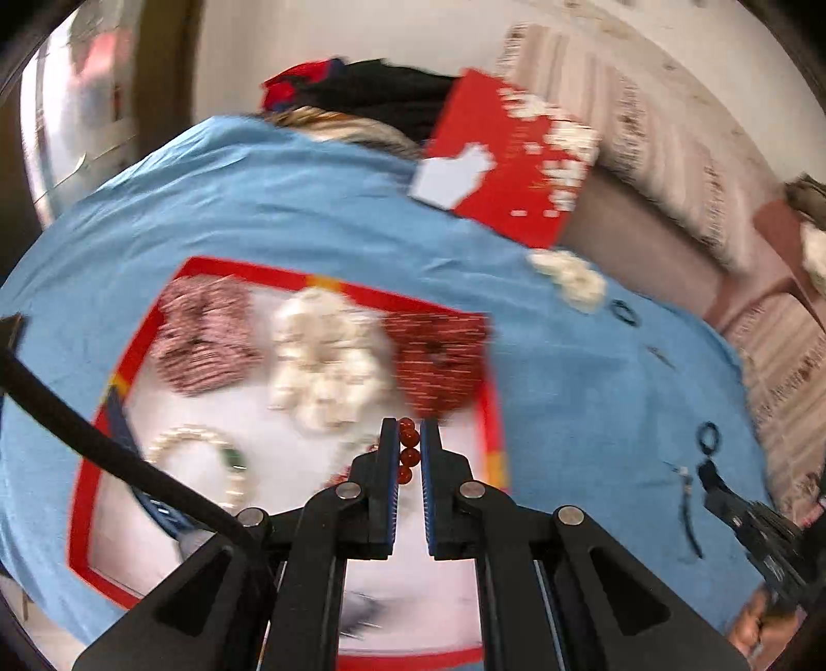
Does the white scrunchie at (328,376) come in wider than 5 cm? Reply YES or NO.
YES
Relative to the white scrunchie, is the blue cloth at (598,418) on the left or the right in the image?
right
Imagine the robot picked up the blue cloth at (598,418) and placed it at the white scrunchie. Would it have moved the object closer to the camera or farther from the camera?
closer
